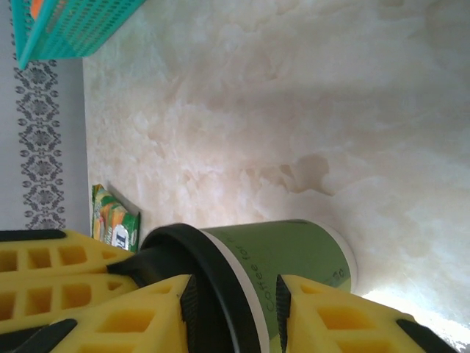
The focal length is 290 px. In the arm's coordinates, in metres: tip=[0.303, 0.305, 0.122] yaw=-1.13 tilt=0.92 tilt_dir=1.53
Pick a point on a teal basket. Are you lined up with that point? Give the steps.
Teal basket: pixel (70, 29)
Spot straight below the gripper: (380, 231)
Offset right in the picture ≈ -0.362 m
Offset up in the picture ≈ 0.212 m
Picture right, in the arm's axes = (cos(yaw), sin(yaw)) = (cos(-1.13), sin(-1.13)) = (0.427, -0.904)
Picture up, in the arm's axes = (-sin(yaw), cos(yaw)) = (0.904, 0.427)
Move = offset right × picture right + offset up × picture up = -0.362 × (0.427, -0.904) + 0.212 × (0.904, 0.427) = (0.037, 0.418) m
Goal = tip + move = (0.303, 0.305) + (0.037, 0.418) = (0.340, 0.723) m
Length of the move = √(0.037² + 0.418²) = 0.420 m
Lined up (within 0.02 m)? 0.420 ≥ 0.02, so no
